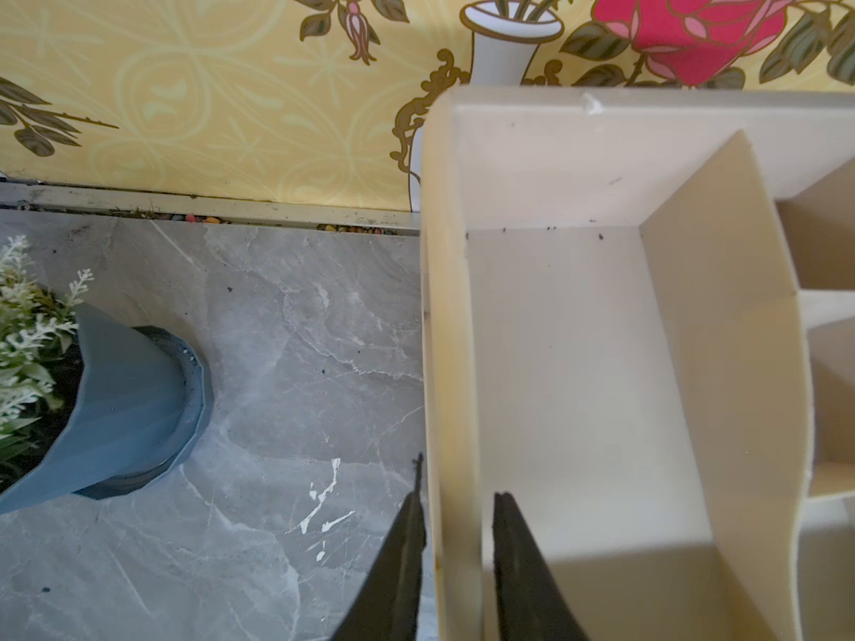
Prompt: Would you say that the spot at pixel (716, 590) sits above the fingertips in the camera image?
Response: no

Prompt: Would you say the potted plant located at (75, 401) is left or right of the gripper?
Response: left

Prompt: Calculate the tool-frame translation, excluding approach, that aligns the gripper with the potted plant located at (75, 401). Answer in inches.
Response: left 8.7, then down 2.0

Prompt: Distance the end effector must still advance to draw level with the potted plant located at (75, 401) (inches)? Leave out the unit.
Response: 4.0

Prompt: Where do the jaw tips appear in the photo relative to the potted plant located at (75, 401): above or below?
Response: below

